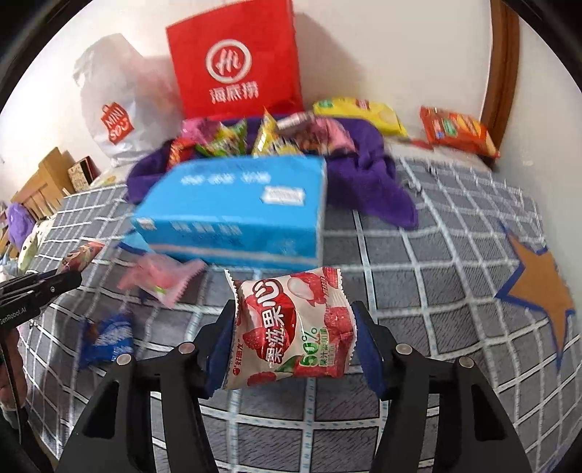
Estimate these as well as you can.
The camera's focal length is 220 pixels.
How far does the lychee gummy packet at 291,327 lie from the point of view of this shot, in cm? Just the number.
9.5
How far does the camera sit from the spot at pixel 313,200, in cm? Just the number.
13.9
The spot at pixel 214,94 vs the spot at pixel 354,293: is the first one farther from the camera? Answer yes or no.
Yes
